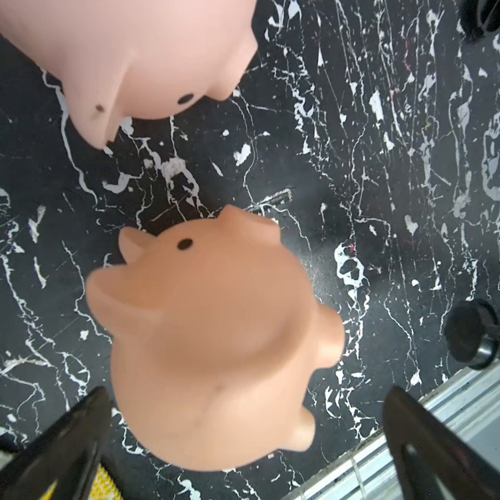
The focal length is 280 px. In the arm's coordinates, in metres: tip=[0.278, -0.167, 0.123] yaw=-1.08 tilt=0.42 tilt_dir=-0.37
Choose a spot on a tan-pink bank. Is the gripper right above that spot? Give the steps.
Tan-pink bank: pixel (213, 342)
Where the gripper would land: (246, 396)
Gap right in the picture ≈ -0.009 m
Gap up in the picture ≈ 0.015 m
Picture right, in the arm's axes = (cos(yaw), sin(yaw)) = (cos(-1.08), sin(-1.08)) = (0.471, -0.882)
Picture up, in the arm's axes = (-sin(yaw), cos(yaw)) = (0.882, 0.471)
Move = gap right × picture right + gap up × picture up = -0.009 × (0.471, -0.882) + 0.015 × (0.882, 0.471) = (0.009, 0.015) m
Goal = tip + move = (0.278, -0.167) + (0.009, 0.015) = (0.287, -0.152) m
Distance to move = √(0.009² + 0.015²) = 0.017 m
Lined up (within 0.02 m)? 0.017 < 0.02, so yes
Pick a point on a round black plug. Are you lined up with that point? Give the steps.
Round black plug: pixel (471, 333)
Where the gripper would land: (246, 396)
Gap right in the picture ≈ 0.124 m
Gap up in the picture ≈ -0.003 m
Picture right, in the arm's axes = (cos(yaw), sin(yaw)) = (cos(-1.08), sin(-1.08)) = (0.471, -0.882)
Picture up, in the arm's axes = (-sin(yaw), cos(yaw)) = (0.882, 0.471)
Move = gap right × picture right + gap up × picture up = 0.124 × (0.471, -0.882) + (-0.003) × (0.882, 0.471) = (0.056, -0.111) m
Goal = tip + move = (0.278, -0.167) + (0.056, -0.111) = (0.334, -0.278) m
Distance to move = √(0.056² + (-0.111)²) = 0.124 m
Lined up (within 0.02 m)? 0.124 ≥ 0.02, so no
